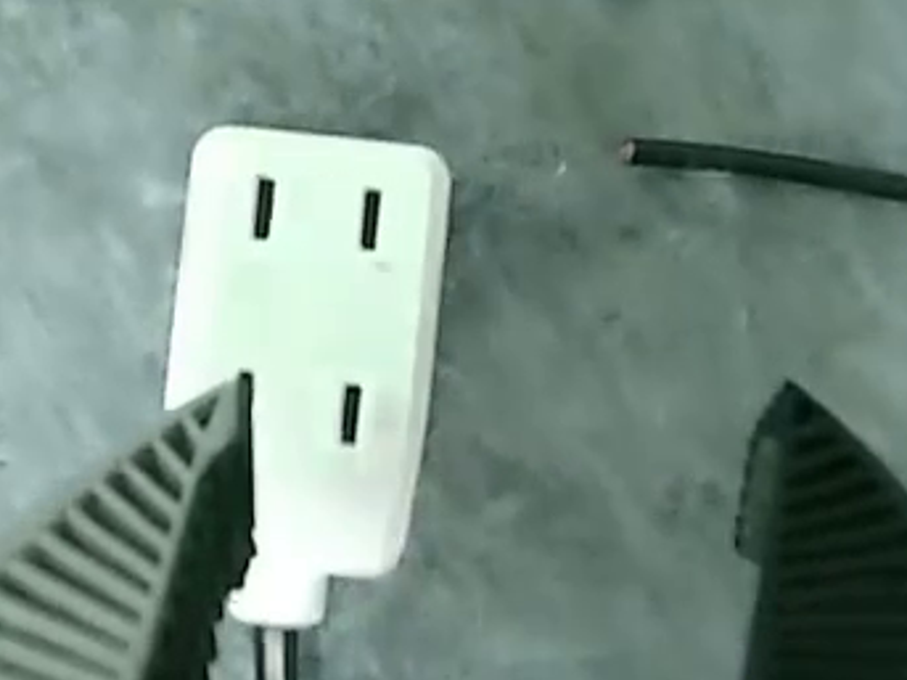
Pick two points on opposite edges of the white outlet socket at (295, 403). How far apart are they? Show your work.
Real size ≈ 5.8 cm
Endpoints: (272, 626), (324, 137)
Size in the image = √((324 − 272)² + (626 − 137)²) = 492 px
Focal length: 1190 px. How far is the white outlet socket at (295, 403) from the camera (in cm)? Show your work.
Distance = focal length × real size / size in the image = 1190 × 5.8 / 492 = 14.0 cm
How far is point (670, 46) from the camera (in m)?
0.154
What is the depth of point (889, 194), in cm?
15.4
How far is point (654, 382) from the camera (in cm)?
15.5
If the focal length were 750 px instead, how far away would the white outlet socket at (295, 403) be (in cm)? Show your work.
Distance = focal length × real size / size in the image = 750 × 5.8 / 492 = 8.8 cm
